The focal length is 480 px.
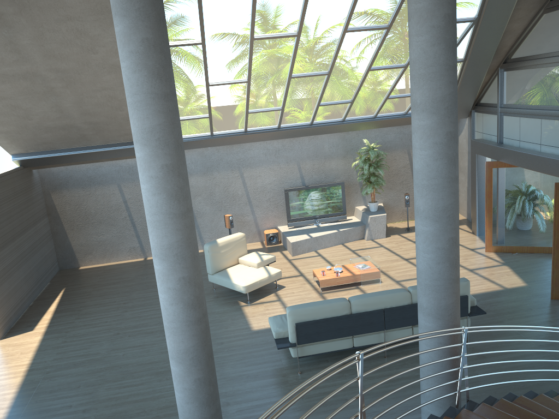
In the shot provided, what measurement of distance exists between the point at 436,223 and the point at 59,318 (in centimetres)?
775

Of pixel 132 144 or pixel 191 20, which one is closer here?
pixel 191 20

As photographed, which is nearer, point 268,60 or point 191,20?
point 191,20

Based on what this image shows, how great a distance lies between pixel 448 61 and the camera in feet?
12.8

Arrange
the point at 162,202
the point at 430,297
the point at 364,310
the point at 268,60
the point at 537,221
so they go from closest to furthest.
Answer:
1. the point at 162,202
2. the point at 430,297
3. the point at 364,310
4. the point at 268,60
5. the point at 537,221

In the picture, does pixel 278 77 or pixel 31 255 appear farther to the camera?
pixel 31 255

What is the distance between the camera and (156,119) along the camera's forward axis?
3620mm

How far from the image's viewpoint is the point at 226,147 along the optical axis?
12.2 m

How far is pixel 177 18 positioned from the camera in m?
6.94

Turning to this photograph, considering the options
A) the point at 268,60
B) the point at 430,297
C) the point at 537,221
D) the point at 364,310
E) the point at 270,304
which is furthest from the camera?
the point at 537,221

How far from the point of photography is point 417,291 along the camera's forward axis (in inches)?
178

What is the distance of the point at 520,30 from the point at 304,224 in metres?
6.40

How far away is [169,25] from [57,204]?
21.7 feet

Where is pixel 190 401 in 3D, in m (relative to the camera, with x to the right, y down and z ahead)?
(-0.77, 1.65, 4.16)

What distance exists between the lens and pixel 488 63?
958cm

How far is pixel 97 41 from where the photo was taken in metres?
7.21

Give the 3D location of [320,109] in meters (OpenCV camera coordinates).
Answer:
(0.90, -2.18, 10.54)

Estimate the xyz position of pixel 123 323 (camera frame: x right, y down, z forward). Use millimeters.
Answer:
(-2821, 2063, 8733)

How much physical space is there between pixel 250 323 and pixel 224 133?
4.54m

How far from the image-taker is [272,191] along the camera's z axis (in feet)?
41.4

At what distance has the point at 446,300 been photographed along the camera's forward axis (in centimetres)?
435

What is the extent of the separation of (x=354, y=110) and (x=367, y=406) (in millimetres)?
8596

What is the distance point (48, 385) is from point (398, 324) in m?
5.06
